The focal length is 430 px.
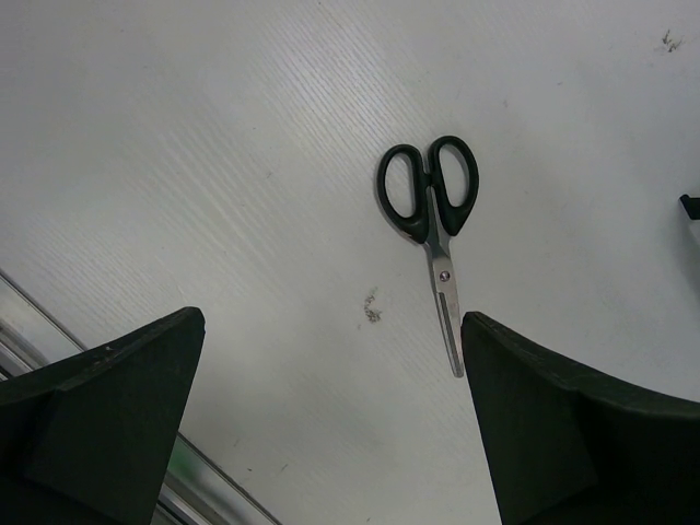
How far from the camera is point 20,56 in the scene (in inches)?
8.73

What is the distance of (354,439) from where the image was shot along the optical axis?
11.06 inches

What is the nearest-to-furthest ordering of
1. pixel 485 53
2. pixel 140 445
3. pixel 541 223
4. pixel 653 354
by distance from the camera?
pixel 140 445
pixel 485 53
pixel 541 223
pixel 653 354

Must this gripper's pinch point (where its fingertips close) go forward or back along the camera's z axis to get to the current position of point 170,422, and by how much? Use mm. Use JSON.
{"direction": "back", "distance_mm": 26}

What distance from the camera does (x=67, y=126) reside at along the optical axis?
0.229m

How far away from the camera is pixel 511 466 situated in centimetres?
10.5

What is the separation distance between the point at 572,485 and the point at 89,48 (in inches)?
11.09

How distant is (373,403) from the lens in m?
0.280

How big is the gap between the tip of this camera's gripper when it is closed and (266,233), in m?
0.119

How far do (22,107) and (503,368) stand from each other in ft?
0.873

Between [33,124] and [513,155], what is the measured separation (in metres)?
0.281

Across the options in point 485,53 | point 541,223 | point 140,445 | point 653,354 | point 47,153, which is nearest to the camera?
point 140,445

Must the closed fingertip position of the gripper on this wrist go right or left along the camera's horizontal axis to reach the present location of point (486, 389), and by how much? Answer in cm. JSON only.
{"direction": "right", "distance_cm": 4.6}

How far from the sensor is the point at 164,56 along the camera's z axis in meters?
0.233

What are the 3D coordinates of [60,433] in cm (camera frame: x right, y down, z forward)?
(-5.1, 3.0, 7.6)

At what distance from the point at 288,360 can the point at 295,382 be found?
1.5cm

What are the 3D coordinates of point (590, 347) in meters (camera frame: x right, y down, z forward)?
(0.175, 0.056, 0.303)

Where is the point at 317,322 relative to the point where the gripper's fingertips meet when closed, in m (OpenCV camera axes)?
(-0.012, 0.016, 0.117)

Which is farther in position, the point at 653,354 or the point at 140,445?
the point at 653,354

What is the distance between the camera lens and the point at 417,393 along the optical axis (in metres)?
0.285

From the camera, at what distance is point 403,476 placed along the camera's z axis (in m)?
0.290

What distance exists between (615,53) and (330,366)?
0.914 ft

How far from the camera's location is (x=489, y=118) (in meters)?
0.270

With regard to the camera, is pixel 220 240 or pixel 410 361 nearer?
pixel 220 240

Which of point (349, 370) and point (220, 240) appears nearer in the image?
point (220, 240)

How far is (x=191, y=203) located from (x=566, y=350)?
0.879ft

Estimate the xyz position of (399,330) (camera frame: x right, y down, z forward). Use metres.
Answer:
(0.035, 0.040, 0.277)
